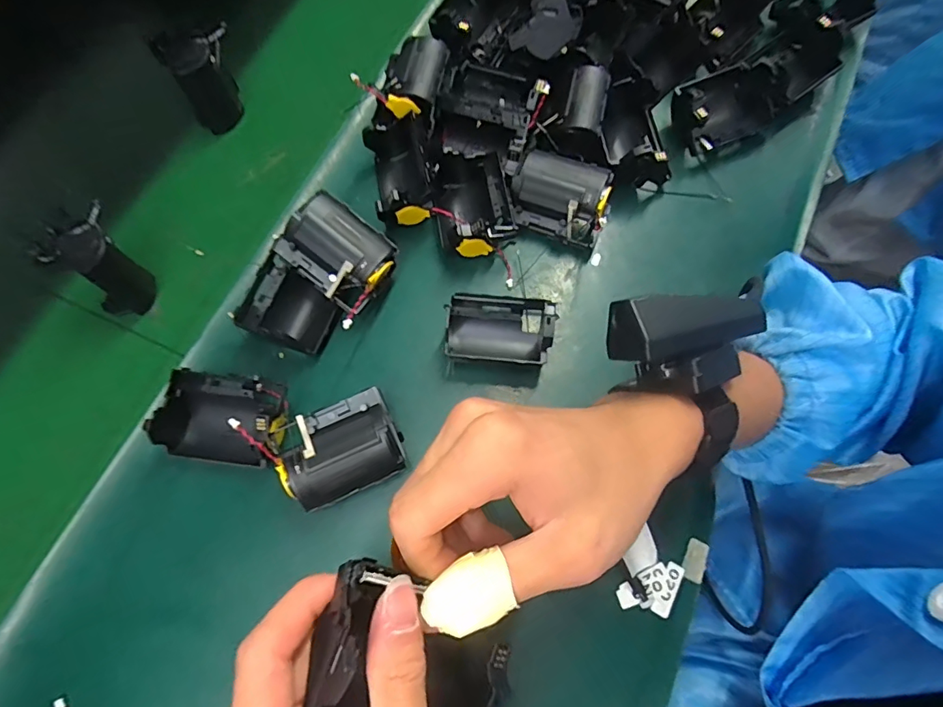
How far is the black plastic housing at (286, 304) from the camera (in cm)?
33.9
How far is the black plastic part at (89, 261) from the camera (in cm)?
34.4
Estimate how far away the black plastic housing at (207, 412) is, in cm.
30.8
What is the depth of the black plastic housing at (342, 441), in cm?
30.1
